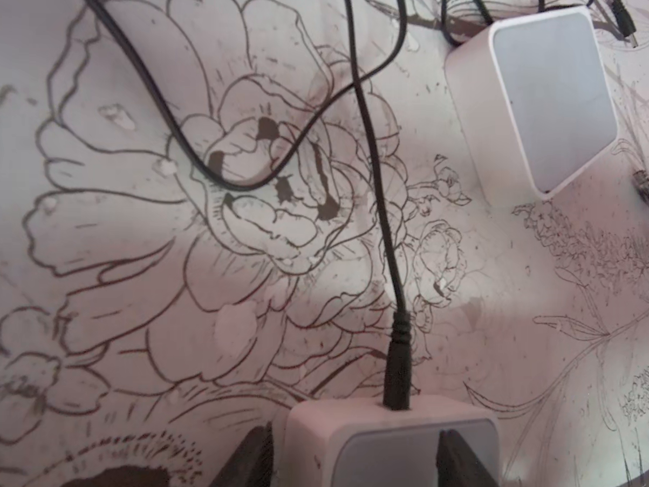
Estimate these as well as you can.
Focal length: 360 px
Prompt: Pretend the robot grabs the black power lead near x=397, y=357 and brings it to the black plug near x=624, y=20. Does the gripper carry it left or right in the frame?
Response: right

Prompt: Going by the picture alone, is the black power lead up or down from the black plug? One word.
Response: down

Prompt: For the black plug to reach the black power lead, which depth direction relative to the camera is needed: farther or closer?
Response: closer

